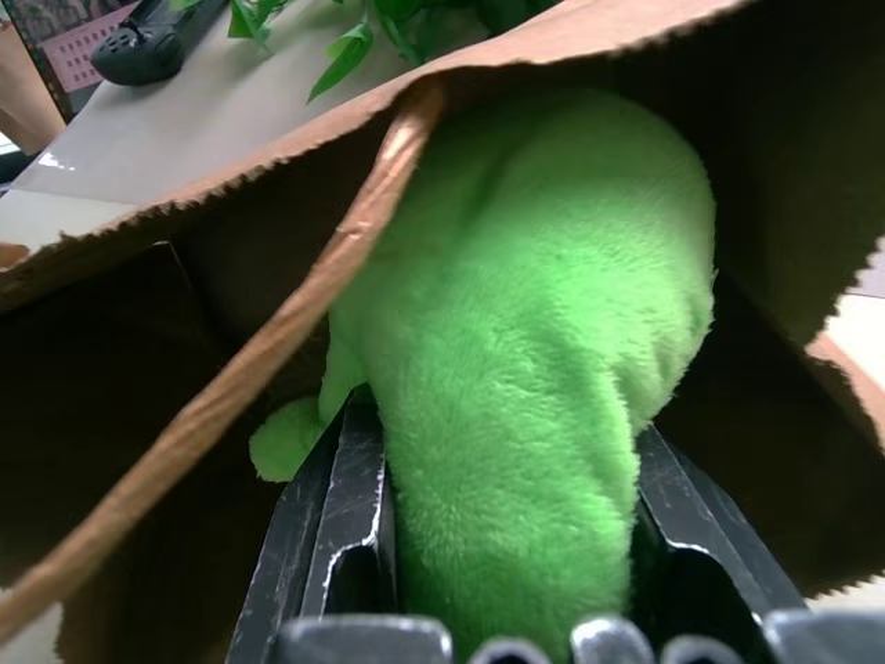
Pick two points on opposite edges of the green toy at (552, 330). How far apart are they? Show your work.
Real span ≈ 7.0 cm
Edges: (403, 580), (673, 129)
Span in pixels = √((673 - 403)² + (580 - 129)²) = 526 px
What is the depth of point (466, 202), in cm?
6.9
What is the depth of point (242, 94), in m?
0.416
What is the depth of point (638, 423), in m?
0.065
